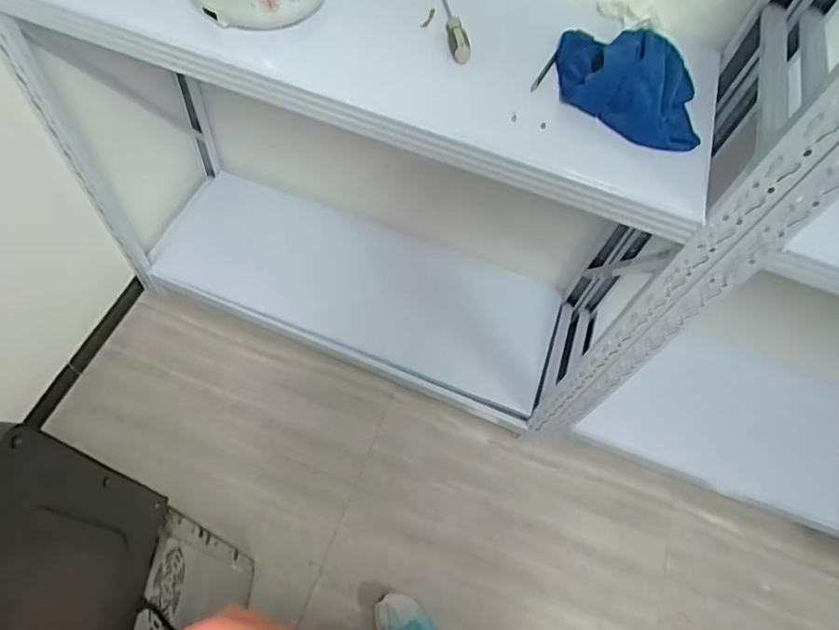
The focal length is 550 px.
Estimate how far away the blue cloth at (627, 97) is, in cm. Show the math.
Edges: (559, 90), (695, 90)
Physical size ≈ 20.4 cm
Size in pixels = 695 - 559 = 136 px
Depth = focal length × physical size / size in pixels = 550 × 20.4 / 136 = 82.5 cm
